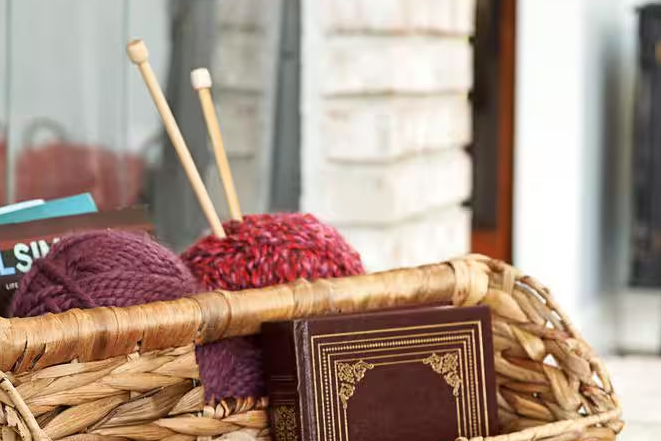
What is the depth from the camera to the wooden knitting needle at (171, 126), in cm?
213.4
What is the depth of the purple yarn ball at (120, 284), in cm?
203.2
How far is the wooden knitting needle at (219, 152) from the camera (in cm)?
219.8
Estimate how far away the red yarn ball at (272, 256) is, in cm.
212.5
